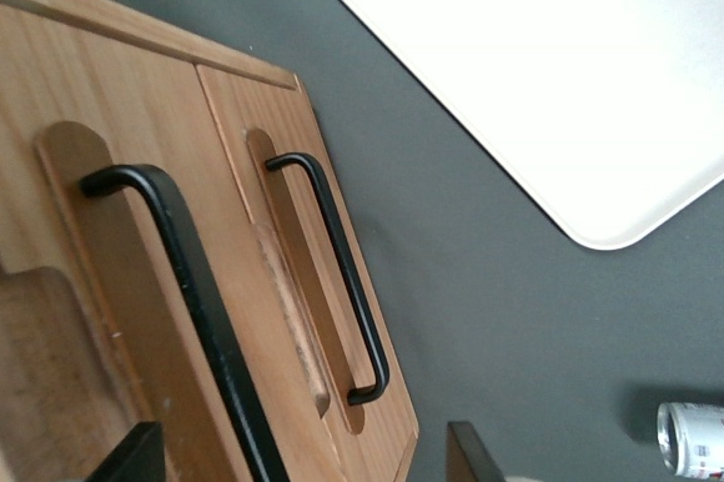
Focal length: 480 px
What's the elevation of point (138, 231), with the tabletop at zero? 26.3 cm
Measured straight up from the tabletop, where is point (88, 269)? 29.2 cm
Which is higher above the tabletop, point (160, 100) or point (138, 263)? point (138, 263)
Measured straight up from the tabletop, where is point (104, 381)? 30.1 cm
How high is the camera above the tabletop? 40.9 cm
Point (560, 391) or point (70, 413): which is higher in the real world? point (70, 413)
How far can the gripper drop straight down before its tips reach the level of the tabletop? 28.3 cm
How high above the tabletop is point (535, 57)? 0.0 cm
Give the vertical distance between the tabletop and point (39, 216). 30.1 cm
